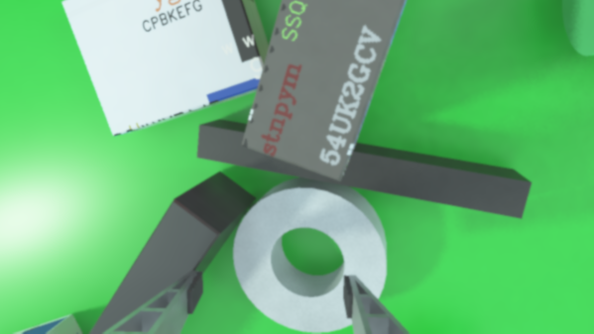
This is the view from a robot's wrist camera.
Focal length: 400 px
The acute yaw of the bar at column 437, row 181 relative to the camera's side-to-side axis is 8°.
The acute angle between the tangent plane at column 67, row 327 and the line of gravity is 0°.
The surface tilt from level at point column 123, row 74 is 0°.
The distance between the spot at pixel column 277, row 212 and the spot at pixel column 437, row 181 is 6.5 cm.
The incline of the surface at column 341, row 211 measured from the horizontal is 0°.
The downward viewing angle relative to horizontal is 72°.
